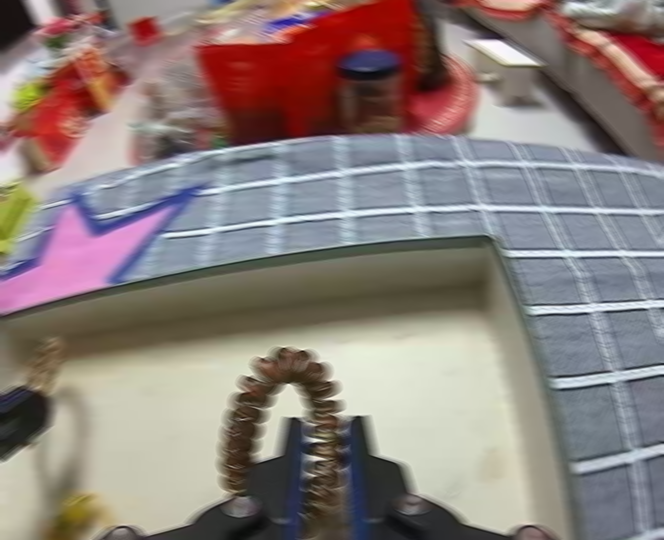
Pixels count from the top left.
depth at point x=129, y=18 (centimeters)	320
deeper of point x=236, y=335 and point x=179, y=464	point x=236, y=335
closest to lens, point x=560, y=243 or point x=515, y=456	point x=515, y=456
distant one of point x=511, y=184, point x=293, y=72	point x=293, y=72
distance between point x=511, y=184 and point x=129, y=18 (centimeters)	460
